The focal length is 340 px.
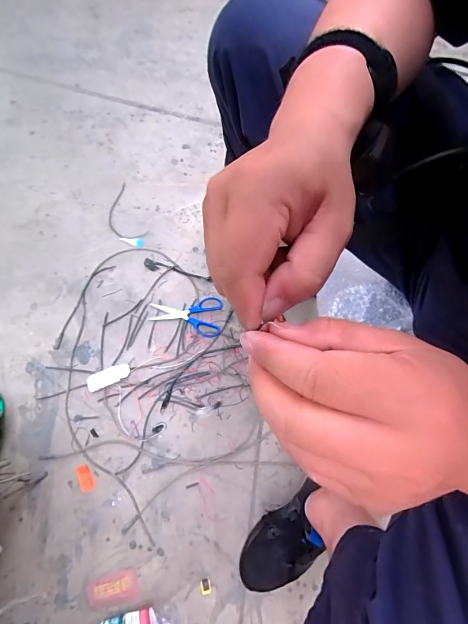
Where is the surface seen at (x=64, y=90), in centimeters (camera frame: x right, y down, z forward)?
(-48.8, -63.7, 97.0)

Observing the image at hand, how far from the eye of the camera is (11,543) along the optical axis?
0.645m

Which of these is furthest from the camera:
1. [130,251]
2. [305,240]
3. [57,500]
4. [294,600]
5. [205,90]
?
[205,90]

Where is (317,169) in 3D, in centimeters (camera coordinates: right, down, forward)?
(3.8, -6.6, 15.6)

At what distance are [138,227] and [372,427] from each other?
79.4cm

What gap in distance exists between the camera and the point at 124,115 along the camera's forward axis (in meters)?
0.934

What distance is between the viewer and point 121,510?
2.144 feet

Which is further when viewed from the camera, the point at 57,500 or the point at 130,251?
the point at 130,251

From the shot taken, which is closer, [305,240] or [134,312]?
[305,240]

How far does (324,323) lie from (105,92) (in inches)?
42.76

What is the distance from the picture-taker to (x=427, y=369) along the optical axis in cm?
12.7

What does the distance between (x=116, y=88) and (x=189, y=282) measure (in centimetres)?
62.7

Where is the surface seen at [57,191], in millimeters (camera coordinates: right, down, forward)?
(-455, -309, 871)

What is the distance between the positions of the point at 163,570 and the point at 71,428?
322mm

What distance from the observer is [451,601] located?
0.701 feet

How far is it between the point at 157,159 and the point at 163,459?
73.0cm

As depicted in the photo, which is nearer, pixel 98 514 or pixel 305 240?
pixel 305 240

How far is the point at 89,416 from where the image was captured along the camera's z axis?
703mm

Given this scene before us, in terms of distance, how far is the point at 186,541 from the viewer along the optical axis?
2.075ft

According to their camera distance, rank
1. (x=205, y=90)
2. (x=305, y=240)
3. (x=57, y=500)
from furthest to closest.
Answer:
(x=205, y=90)
(x=57, y=500)
(x=305, y=240)

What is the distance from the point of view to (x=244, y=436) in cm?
68.5

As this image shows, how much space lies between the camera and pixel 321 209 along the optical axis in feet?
0.534

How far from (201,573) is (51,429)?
0.404 m
